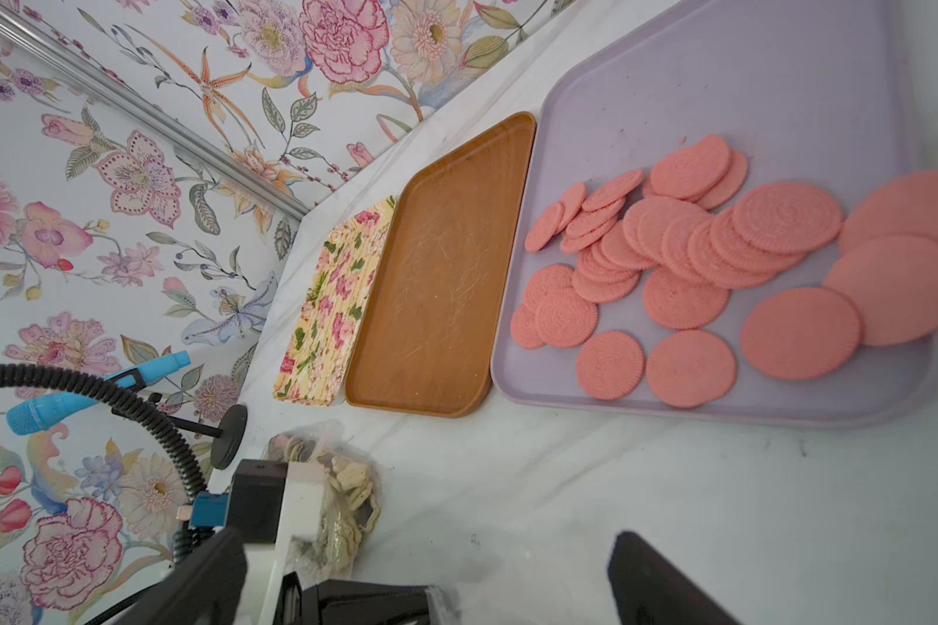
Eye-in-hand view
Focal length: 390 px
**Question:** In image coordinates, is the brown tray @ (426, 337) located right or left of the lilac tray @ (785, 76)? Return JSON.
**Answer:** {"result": "left"}

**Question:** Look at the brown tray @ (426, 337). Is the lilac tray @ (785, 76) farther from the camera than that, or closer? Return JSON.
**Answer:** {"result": "closer"}

